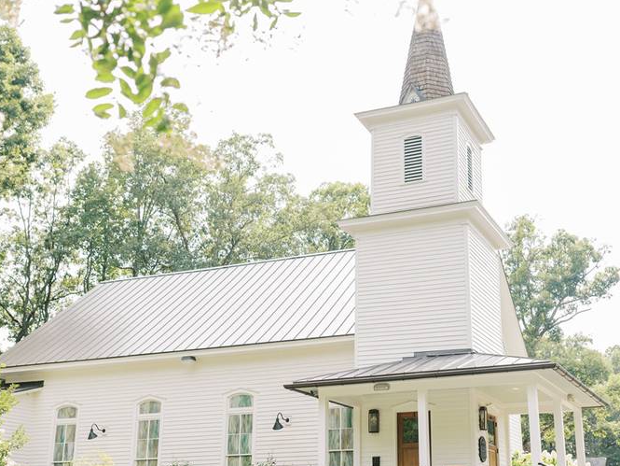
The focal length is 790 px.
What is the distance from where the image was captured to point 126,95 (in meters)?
3.38

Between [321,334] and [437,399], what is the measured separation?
318 cm

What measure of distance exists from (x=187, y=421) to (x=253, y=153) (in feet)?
65.4

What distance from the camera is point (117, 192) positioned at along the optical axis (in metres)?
34.4

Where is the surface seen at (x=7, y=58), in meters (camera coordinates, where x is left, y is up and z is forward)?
(8.77, 5.07, 23.49)

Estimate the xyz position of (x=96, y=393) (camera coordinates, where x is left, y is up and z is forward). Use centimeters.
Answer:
(537, -405, 2002)

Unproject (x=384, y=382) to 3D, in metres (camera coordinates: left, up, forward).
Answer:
(-1.35, -2.71, 14.14)

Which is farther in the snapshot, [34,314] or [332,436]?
[34,314]

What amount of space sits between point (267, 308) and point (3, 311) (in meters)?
17.1

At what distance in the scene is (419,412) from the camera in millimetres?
13789

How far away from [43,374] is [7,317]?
13.2 m

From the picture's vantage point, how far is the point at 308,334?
1768cm

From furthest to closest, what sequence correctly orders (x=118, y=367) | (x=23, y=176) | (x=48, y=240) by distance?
(x=48, y=240), (x=23, y=176), (x=118, y=367)

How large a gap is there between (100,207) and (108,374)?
14.3 metres

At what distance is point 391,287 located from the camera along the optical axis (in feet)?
54.7

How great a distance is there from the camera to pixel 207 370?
18832 mm

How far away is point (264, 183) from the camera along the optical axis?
36542 mm

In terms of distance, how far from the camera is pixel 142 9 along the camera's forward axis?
3.17m

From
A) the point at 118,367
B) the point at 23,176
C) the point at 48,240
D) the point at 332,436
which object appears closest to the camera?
the point at 332,436

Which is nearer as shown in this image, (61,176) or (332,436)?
(332,436)

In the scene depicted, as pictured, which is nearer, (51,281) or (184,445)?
(184,445)

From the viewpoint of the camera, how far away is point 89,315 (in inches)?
900

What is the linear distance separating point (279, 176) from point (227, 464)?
68.4 ft
